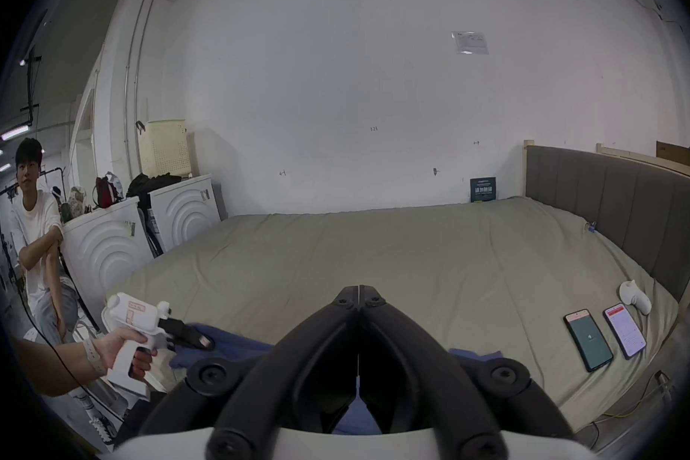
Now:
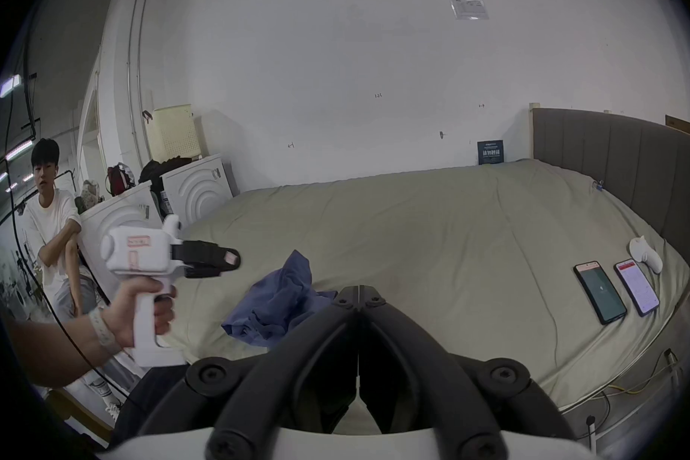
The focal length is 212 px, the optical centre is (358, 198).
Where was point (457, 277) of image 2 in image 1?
[449, 331]
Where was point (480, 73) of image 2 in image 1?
[476, 109]
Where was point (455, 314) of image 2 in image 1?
hidden
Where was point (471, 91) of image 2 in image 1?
[467, 128]
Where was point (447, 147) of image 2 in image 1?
[440, 184]
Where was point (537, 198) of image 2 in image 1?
[529, 242]
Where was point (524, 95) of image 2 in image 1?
[518, 132]
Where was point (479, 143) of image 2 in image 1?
[472, 180]
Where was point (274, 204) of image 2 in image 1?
[263, 234]
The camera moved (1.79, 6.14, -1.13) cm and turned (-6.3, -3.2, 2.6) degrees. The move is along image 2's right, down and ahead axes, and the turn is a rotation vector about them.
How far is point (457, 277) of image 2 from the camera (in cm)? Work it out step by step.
In image 1: (449, 331)
Lens distortion: too large to triangulate
Estimated depth: about 38.3 cm
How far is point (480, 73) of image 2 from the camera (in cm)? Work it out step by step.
In image 1: (476, 109)
Lens distortion: too large to triangulate
Estimated depth: about 96.6 cm
